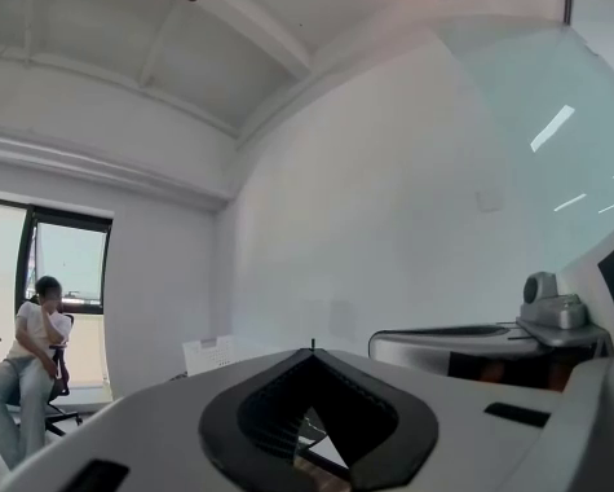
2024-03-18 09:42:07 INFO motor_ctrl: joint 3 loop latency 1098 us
**Question:** distance from the surface at [220, 189] to the point located at [208, 354] in inches?
**Answer:** about 55.1 inches

**Question:** Tell me the distance from the viewpoint to the surface at [325, 110]. Answer in inches.
**Answer:** about 46.1 inches

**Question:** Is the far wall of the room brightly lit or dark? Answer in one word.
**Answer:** Bright

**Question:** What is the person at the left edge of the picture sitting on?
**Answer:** An office chair

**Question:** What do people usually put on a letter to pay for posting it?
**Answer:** A postage stamp

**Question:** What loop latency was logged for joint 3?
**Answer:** 1098 us

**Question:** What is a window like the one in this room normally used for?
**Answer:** It lets daylight and fresh air into a room.

